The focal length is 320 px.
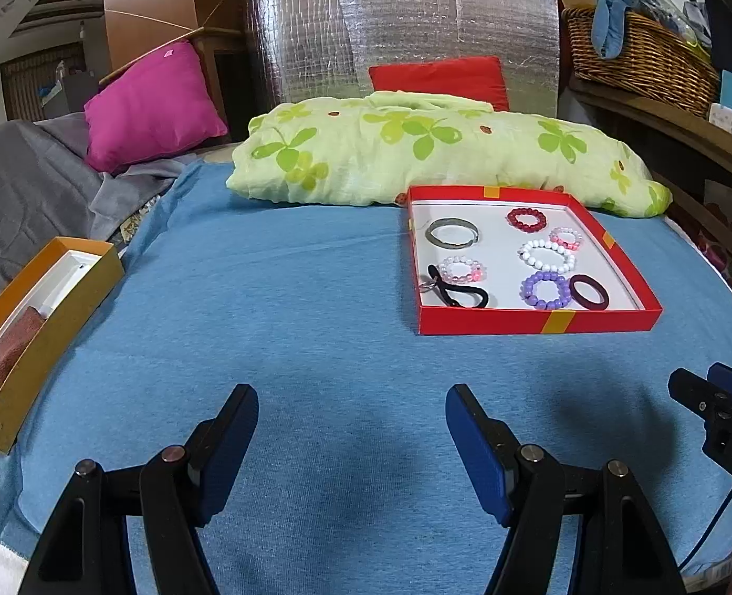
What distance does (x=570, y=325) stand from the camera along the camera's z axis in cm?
24.5

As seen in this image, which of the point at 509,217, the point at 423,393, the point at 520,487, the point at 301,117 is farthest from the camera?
the point at 301,117

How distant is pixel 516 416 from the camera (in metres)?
0.203

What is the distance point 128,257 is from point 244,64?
2.610 ft

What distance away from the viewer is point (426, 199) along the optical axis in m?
0.453

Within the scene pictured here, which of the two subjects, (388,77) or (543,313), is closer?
(543,313)

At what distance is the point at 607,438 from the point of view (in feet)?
0.569

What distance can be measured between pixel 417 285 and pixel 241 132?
0.939m

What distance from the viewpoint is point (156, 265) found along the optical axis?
0.413 meters

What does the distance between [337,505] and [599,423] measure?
0.199m

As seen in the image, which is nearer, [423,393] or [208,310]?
[423,393]

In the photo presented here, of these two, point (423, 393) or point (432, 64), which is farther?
point (432, 64)

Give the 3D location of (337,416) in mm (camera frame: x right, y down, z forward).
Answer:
(-20, 85, 219)

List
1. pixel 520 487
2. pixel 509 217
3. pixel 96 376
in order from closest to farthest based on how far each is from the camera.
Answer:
pixel 520 487 → pixel 96 376 → pixel 509 217

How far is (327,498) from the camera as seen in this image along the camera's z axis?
0.175 m

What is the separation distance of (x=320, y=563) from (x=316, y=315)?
0.213 meters

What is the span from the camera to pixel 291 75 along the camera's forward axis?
2.817 feet

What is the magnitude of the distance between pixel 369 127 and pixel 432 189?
134 mm

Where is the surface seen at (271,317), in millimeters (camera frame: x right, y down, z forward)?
(-91, 19, 304)

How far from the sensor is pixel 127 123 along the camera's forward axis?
531mm

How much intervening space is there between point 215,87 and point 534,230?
2.956 ft

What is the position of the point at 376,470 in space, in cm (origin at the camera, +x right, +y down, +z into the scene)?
(0.8, 11.2, 18.8)

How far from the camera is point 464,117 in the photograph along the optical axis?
437mm
